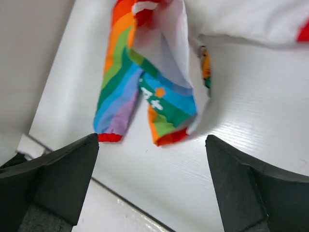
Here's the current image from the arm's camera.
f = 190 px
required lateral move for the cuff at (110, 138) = left
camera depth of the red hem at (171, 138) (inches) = 14.0
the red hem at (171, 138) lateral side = right
